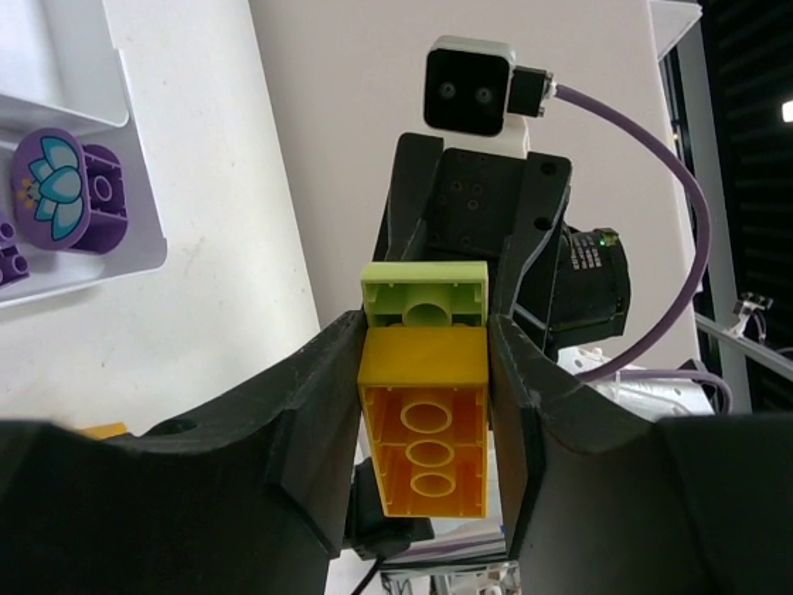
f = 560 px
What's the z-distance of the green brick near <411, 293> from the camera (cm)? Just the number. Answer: 14.8
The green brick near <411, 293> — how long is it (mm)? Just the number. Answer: 32
